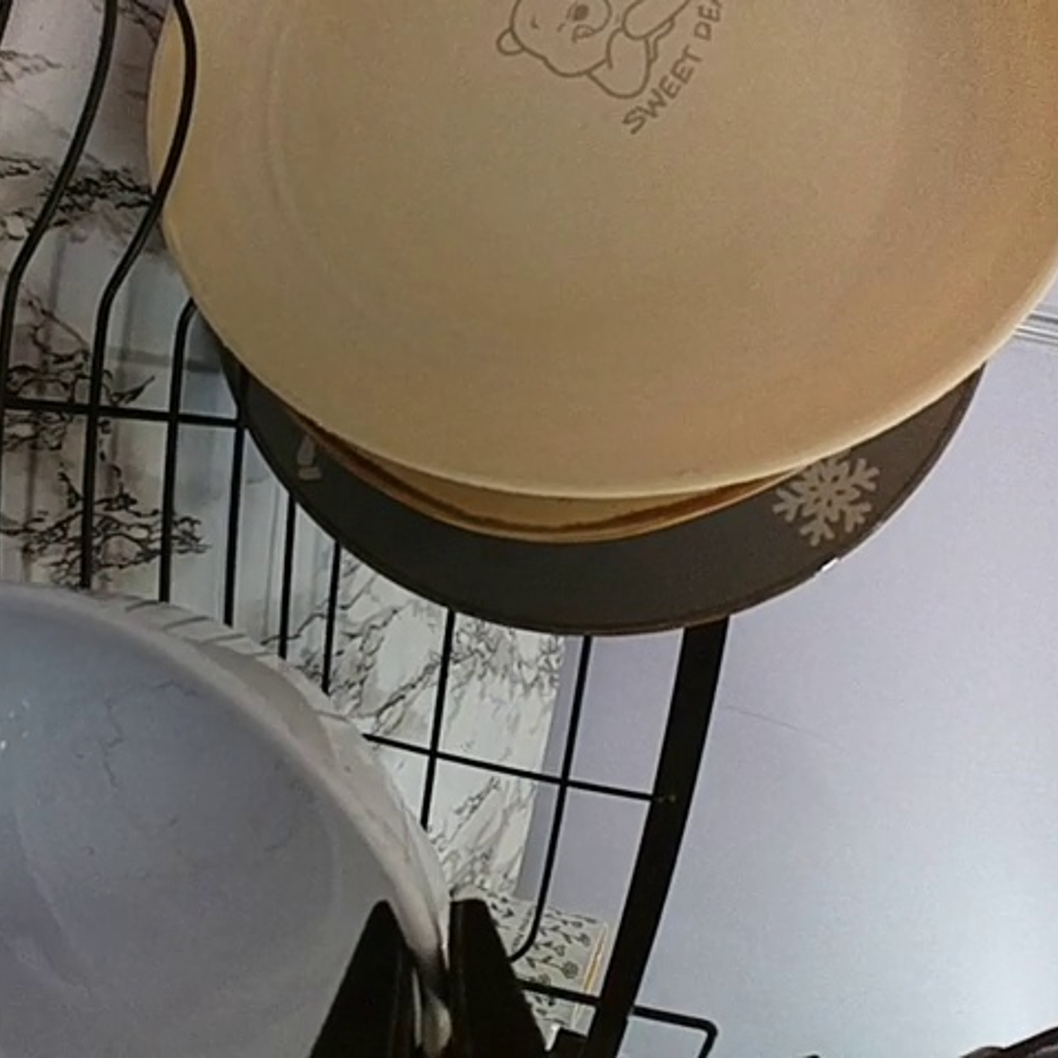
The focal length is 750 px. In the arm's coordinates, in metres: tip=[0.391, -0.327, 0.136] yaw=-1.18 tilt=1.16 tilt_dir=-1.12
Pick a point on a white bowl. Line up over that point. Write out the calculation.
White bowl: at (98, 836)
Going straight down, the gripper lands at: (47, 775)
Offset right in the image ~ 0.002 m
Offset up in the image ~ -0.015 m
Image right, in the arm's axes = (cos(yaw), sin(yaw)) = (cos(-1.18), sin(-1.18)) = (0.381, -0.925)
Image up, in the arm's axes = (-sin(yaw), cos(yaw)) = (0.925, 0.381)
Move = offset right * image right + offset up * image up = 0.002 * (0.381, -0.925) + (-0.015) * (0.925, 0.381) = (-0.013, -0.008) m
Target = tip + move = (0.391, -0.327) + (-0.013, -0.008) = (0.378, -0.335) m
Distance to move = sqrt((-0.013)**2 + (-0.008)**2) = 0.015 m
Lined up before moving (within 0.02 m)? 0.015 < 0.02, so yes
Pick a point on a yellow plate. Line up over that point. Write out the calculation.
Yellow plate: at (549, 247)
Going straight down, the gripper lands at: (47, 775)
Offset right in the image ~ 0.081 m
Offset up in the image ~ 0.088 m
Image right, in the arm's axes = (cos(yaw), sin(yaw)) = (cos(-1.18), sin(-1.18)) = (0.381, -0.925)
Image up, in the arm's axes = (-sin(yaw), cos(yaw)) = (0.925, 0.381)
Move = offset right * image right + offset up * image up = 0.081 * (0.381, -0.925) + 0.088 * (0.925, 0.381) = (0.112, -0.041) m
Target = tip + move = (0.391, -0.327) + (0.112, -0.041) = (0.503, -0.368) m
Distance to move = sqrt(0.112**2 + (-0.041)**2) = 0.119 m
Lined up before moving (within 0.02 m)? 0.119 >= 0.02, so no
